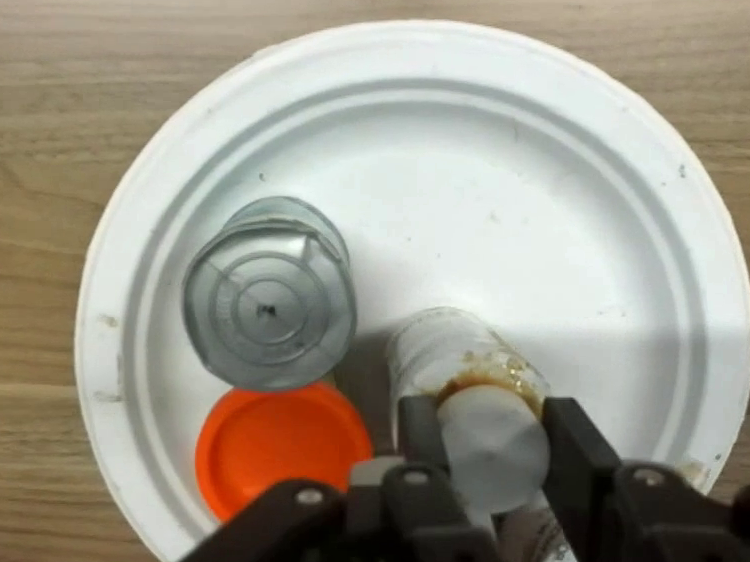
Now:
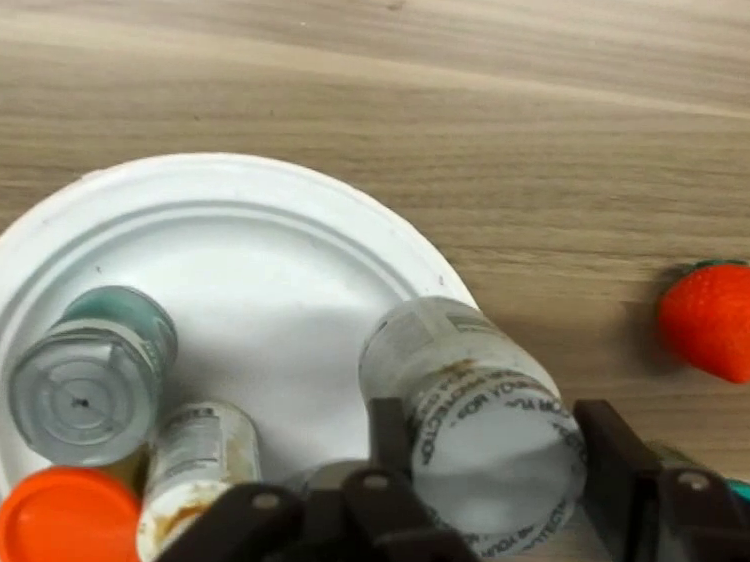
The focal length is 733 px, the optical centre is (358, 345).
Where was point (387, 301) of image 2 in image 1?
[605, 205]
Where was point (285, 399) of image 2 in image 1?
hidden
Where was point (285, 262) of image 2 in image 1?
[478, 163]
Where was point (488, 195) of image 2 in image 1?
[727, 74]
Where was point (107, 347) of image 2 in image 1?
[299, 240]
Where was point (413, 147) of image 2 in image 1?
[636, 15]
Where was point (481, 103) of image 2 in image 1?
out of view
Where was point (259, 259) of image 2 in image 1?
[447, 161]
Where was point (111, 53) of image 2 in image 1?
out of view
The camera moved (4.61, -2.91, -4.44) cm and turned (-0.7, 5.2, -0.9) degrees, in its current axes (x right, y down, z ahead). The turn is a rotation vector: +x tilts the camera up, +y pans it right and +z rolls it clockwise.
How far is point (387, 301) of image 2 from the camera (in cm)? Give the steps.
Same point in image 1: (605, 205)
Lens distortion: small
Without the rotation = (605, 205) rotated by (0.7, -5.2, 0.9) degrees = (536, 203)
Disparity in x = 536 − 387 = 149 px
Pixels from centre = 536 − 358 = 178 px
Depth = (focal length × move right − pixels from centre × move ahead) / disparity = (733 × 4.61 − 178 × (-4.44)) / 149 = (3379.13 − (-790.32)) / 149 = 4169.45 / 149 = 28.0 cm
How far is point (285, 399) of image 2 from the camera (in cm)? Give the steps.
Same point in image 1: hidden, so can't triangulate
Estimated depth ≈ 30.2 cm
